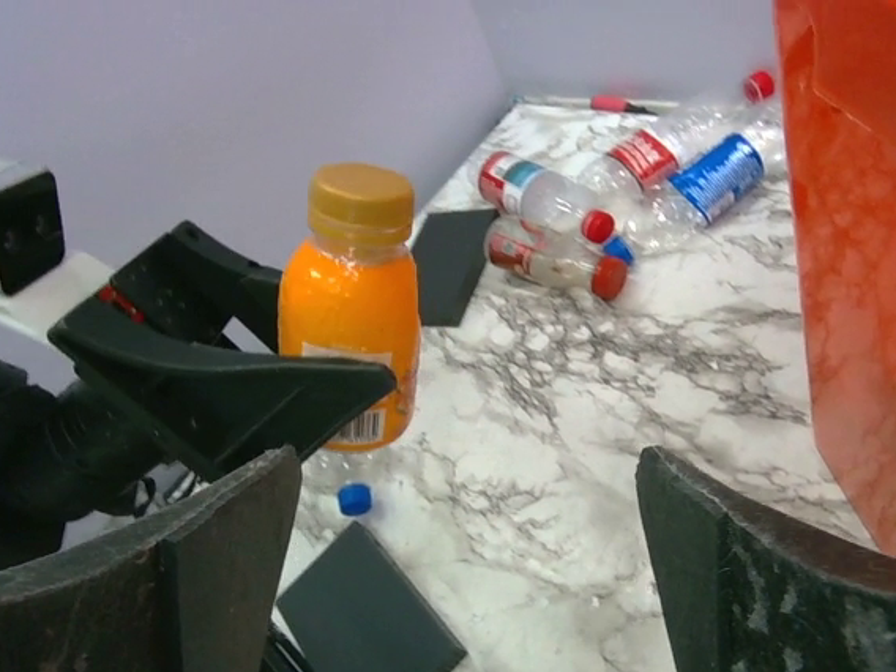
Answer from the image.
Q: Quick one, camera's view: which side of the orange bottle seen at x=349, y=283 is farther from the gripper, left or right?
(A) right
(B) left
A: (B)
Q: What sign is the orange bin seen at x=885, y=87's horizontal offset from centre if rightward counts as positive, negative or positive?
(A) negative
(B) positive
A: (B)
